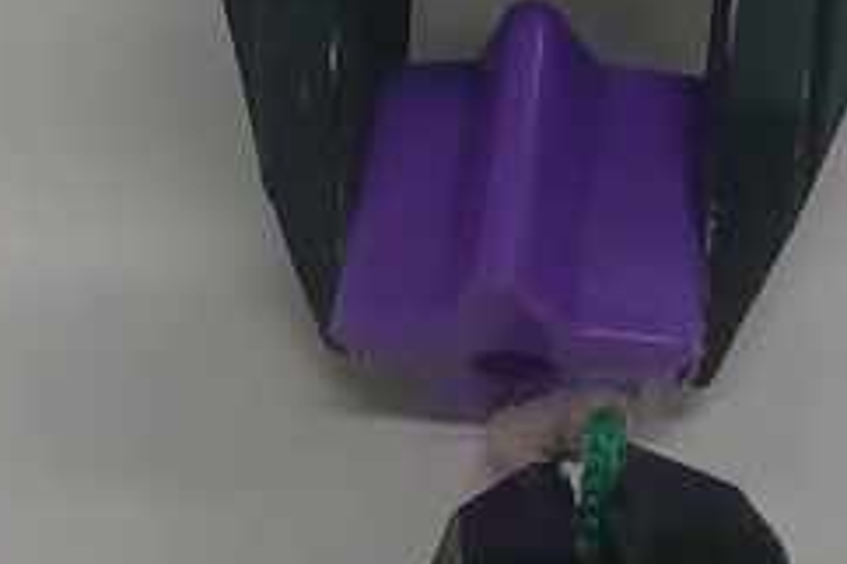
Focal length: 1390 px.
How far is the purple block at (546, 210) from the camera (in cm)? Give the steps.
Actual size: about 3.1 cm
Endpoints: (358, 210), (694, 210)
Apparent size = 694 - 358 = 336 px
Distance = focal length * actual size / apparent size = 1390 * 3.1 / 336 = 12.8 cm
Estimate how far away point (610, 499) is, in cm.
8.4
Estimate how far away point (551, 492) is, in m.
0.090
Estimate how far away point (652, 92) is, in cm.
13.6
